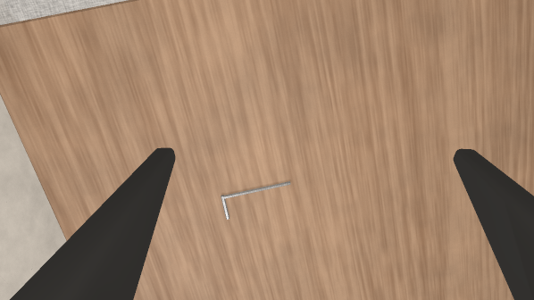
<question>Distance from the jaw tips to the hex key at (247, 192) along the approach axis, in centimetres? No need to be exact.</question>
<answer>Around 14 centimetres to go.</answer>
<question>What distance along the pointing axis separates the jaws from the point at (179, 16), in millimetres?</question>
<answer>Around 195 millimetres forward.</answer>
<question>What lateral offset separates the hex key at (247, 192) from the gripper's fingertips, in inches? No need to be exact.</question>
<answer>I'd say 2 inches left.</answer>
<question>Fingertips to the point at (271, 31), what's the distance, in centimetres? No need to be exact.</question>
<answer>Distance is 20 centimetres.</answer>
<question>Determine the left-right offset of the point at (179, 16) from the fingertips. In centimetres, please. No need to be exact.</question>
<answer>About 10 centimetres left.</answer>
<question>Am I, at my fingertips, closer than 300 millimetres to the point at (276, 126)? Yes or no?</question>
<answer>Yes.</answer>
